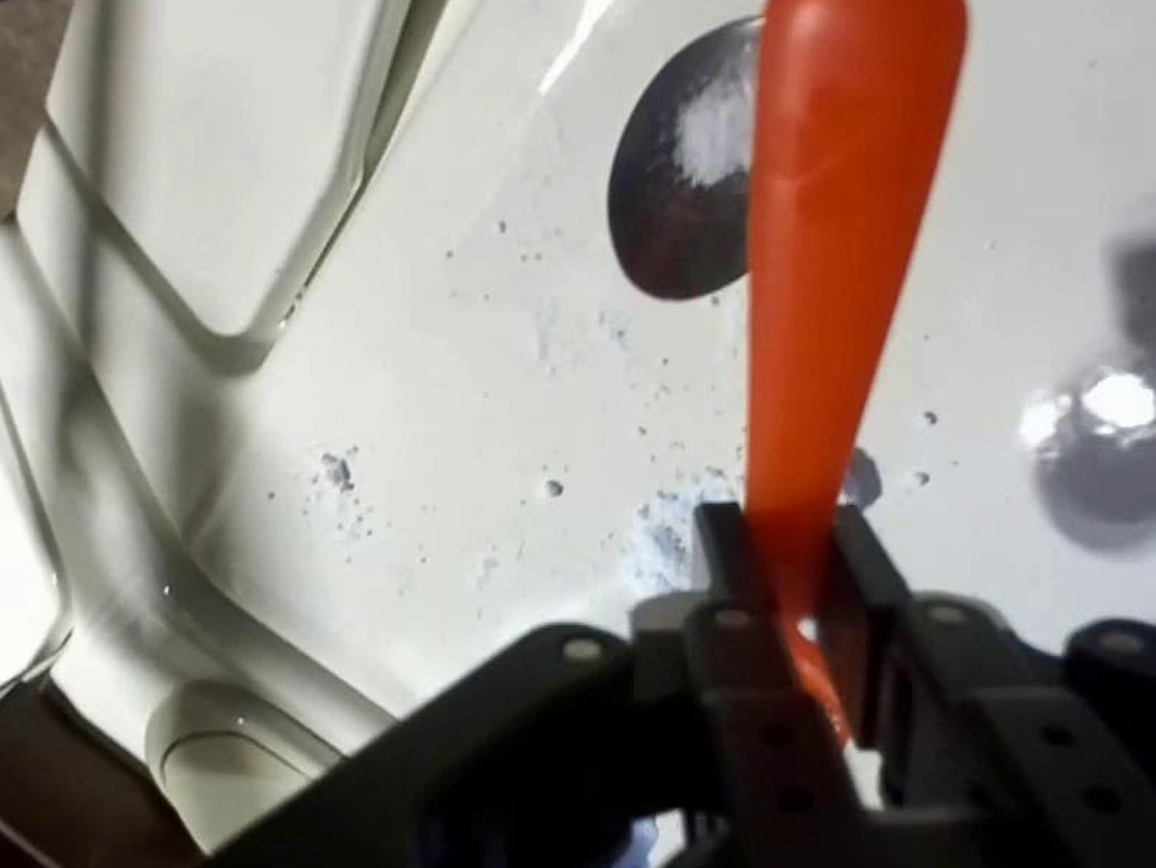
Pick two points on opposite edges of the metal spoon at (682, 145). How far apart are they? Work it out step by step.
True span ≈ 5.2 cm
Opposite edges: (673, 299), (688, 44)
Apparent span = √((688 - 673)² + (299 - 44)²) = 255 px
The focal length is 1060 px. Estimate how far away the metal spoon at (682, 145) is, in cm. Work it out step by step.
Depth = focal length × true span / apparent span = 1060 × 5.2 / 255 = 21.6 cm
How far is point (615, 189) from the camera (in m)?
0.225
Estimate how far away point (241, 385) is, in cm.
32.9
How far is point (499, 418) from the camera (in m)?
0.298
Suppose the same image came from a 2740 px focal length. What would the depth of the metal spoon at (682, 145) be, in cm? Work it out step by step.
Depth = focal length × true span / apparent span = 2740 × 5.2 / 255 = 55.9 cm
